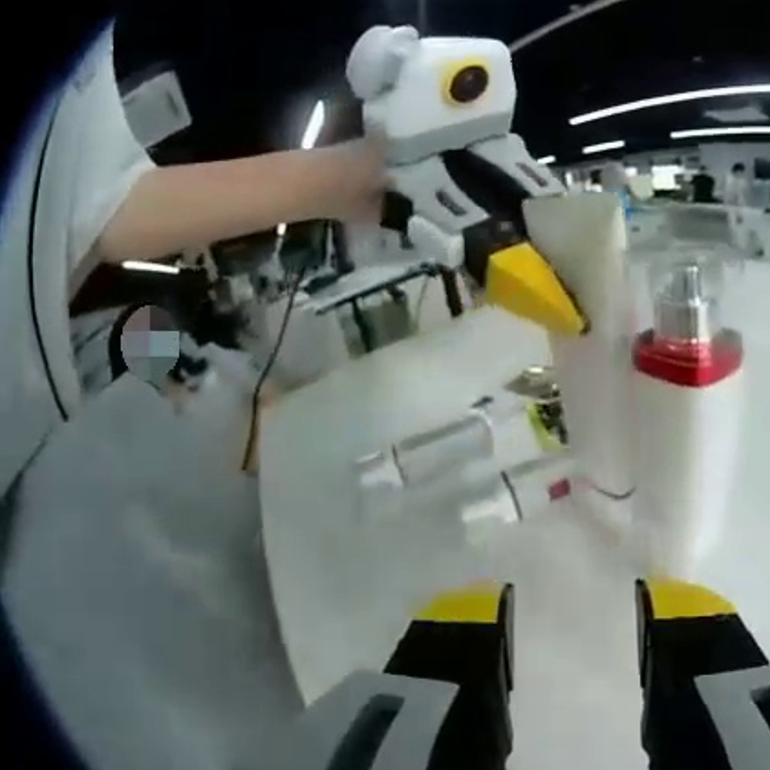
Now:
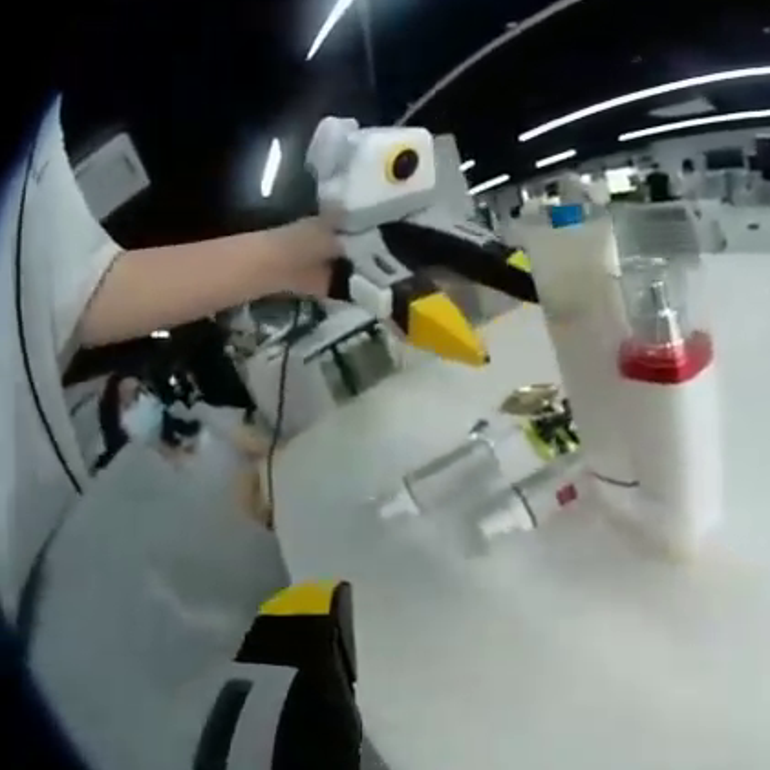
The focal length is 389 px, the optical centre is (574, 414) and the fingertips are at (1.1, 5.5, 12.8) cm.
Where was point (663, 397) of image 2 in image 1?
[678, 400]
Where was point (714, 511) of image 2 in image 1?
[713, 532]
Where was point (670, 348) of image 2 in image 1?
[695, 345]
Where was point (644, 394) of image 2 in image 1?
[657, 393]
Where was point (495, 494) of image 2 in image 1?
[483, 477]
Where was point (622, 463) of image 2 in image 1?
[619, 469]
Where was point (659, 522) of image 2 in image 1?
[652, 536]
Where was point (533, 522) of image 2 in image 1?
[518, 514]
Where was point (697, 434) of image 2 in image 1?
[709, 445]
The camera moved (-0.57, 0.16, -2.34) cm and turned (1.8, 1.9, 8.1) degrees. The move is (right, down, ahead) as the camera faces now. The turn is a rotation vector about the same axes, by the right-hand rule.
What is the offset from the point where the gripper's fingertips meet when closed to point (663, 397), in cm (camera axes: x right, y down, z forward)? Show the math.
Match in image 1: (678, 400)
Lens distortion: small
Corrected for the turn = (678, 400) rotated by (-1.8, -1.9, -8.1) degrees = (662, 399)
Parallax in y = 399 − 397 = 2 px, too small to triangulate
Depth ≈ 16.5 cm
Right of the camera = (x − centre x) × depth ÷ focal length = (663 − 574) × 16.5 ÷ 389 = 3.8 cm
Down from the camera = (y − centre y) × depth ÷ focal length = (397 − 414) × 16.5 ÷ 389 = -0.7 cm
From the fingertips = (right, down, depth) − fingertips = (3.8, -0.7, 16.5) − (1.1, 5.5, 12.8) = (2.7, -6.2, 3.7) cm
Between the fingers? no
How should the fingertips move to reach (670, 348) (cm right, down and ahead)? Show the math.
Match in image 1: (695, 345)
Lens distortion: small
Corrected for the turn = (695, 345) rotated by (-1.8, -1.9, -8.1) degrees = (671, 343)
Parallax in y = 343 − 348 = -5 px, too small to triangulate
Depth ≈ 15.9 cm
Right of the camera ≈ 4.1 cm
Down from the camera ≈ -2.8 cm
From the fingertips = (right, down, depth) − fingertips = (4.1, -2.8, 15.9) − (1.1, 5.5, 12.8) = (3.0, -8.3, 3.1) cm
Between the fingers? no
